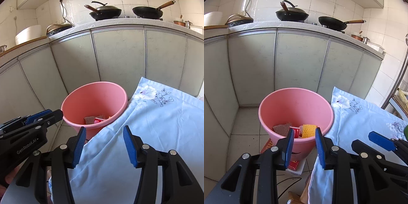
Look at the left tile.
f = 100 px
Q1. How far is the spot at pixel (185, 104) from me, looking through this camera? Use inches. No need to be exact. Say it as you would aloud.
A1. nine inches

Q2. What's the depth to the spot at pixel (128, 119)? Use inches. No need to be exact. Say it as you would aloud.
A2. nine inches

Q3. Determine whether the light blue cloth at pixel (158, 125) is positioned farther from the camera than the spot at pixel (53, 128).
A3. no

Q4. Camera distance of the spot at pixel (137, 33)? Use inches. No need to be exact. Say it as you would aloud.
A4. twenty-one inches

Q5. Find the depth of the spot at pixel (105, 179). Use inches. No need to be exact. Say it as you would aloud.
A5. six inches

